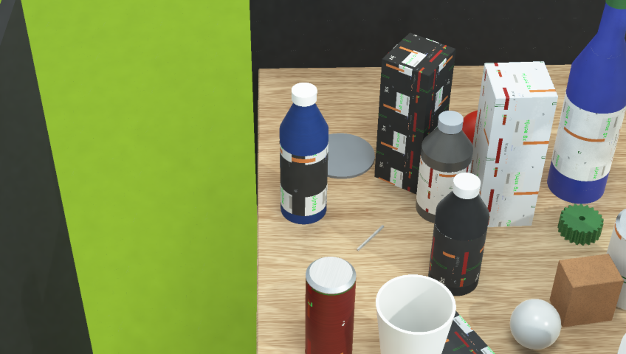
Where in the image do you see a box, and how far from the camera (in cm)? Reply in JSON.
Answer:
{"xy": [512, 139], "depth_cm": 123.3}

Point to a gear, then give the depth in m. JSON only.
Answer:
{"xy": [580, 224], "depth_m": 1.303}

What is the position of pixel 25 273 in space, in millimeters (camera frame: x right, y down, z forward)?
(-420, 141, 1516)

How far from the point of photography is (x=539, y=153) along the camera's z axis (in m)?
1.251

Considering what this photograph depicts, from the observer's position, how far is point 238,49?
2.998 meters

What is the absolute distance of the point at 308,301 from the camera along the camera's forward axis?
1093 mm

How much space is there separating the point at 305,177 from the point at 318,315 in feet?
0.771

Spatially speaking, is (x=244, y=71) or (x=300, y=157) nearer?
(x=300, y=157)

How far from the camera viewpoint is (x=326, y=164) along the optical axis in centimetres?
128.9

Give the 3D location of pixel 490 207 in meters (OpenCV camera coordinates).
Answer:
(0.223, 0.039, 1.305)

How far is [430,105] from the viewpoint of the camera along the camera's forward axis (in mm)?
1288

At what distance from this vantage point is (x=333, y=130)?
1.475 m

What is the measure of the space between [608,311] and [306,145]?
40.2 centimetres

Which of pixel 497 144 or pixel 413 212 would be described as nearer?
pixel 497 144

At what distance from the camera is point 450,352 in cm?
117.4

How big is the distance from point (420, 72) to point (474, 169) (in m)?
0.156

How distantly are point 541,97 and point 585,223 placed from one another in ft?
0.663

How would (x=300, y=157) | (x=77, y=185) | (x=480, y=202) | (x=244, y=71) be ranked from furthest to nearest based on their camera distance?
(x=244, y=71)
(x=77, y=185)
(x=300, y=157)
(x=480, y=202)

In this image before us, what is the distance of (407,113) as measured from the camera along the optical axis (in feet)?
4.267
